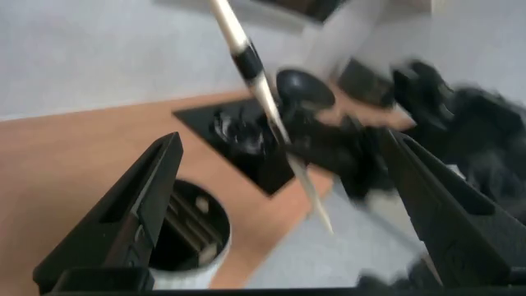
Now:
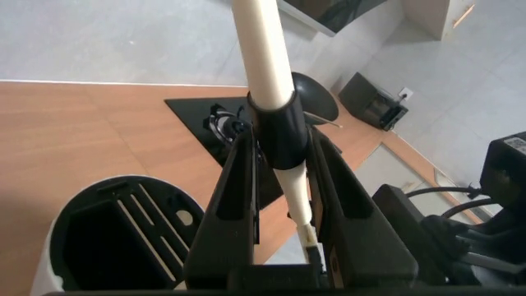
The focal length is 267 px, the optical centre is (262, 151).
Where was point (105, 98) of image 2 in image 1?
[119, 118]
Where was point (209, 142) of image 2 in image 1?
[218, 144]
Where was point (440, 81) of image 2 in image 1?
[436, 52]
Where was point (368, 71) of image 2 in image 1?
[363, 54]
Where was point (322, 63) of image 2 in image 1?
[316, 54]
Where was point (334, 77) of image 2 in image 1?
[331, 65]
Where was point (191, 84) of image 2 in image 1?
[193, 94]
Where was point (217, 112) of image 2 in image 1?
[220, 116]
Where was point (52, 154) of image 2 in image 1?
[83, 172]
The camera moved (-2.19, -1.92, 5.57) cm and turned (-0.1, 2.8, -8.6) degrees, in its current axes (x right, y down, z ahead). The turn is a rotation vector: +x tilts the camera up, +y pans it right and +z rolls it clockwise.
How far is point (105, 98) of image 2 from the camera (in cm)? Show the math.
Match in image 1: (119, 118)
Lens distortion: small
Without the rotation = (119, 118) rotated by (0.1, -2.8, 8.6) degrees = (109, 94)
Shift in x = 109 - 105 = 4 px, too small to triangulate
Depth by eye ~ 61.3 cm
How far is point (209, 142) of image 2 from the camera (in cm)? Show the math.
Match in image 1: (218, 144)
Lens distortion: small
Without the rotation = (218, 144) rotated by (0.1, -2.8, 8.6) degrees = (206, 136)
Shift in y = 136 - 142 = -6 px, too small to triangulate
Depth by eye ~ 72.3 cm
